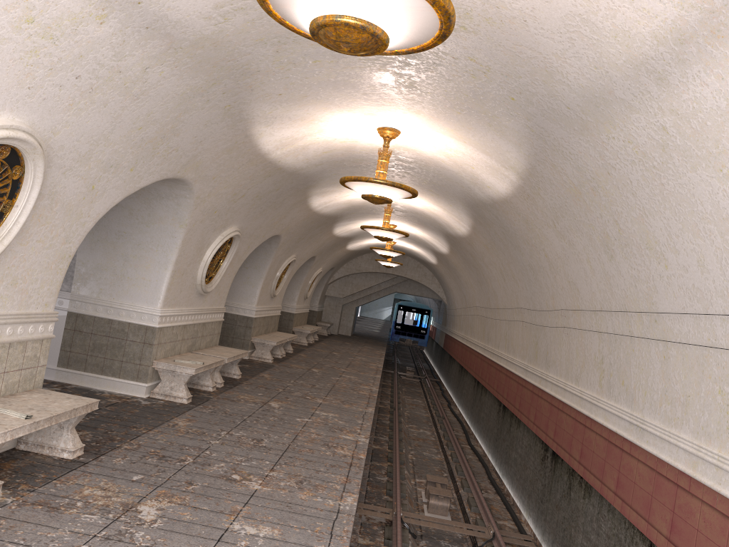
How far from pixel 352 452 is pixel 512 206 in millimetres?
3843

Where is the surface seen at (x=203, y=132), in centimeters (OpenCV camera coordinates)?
(-167, -147, 659)

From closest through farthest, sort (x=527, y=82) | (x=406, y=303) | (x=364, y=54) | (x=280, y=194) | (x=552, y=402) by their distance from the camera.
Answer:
(x=364, y=54), (x=527, y=82), (x=552, y=402), (x=280, y=194), (x=406, y=303)

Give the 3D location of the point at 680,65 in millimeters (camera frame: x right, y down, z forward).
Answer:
(1745, -1148, 3481)

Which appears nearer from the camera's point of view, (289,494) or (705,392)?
(705,392)

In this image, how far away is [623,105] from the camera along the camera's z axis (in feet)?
14.1

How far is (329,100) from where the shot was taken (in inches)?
272

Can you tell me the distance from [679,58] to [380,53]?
1635 millimetres

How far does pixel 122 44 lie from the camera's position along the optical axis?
4445mm

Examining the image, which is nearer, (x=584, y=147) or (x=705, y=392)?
(x=705, y=392)

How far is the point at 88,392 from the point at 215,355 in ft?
7.92

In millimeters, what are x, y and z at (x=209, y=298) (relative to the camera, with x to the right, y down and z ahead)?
(-2667, 423, 10873)

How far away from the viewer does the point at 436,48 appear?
5.20 m

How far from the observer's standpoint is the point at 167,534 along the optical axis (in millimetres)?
4413

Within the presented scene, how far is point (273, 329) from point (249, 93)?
11769 mm

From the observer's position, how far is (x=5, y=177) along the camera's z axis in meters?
4.85

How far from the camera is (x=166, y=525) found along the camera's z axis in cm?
456

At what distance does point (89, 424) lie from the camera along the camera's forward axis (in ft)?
22.4

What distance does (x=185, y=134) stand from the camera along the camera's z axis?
6.37 meters

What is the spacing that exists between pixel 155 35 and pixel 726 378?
471cm

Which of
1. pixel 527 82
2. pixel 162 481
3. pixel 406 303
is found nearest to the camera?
pixel 527 82

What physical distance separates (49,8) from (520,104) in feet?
12.1
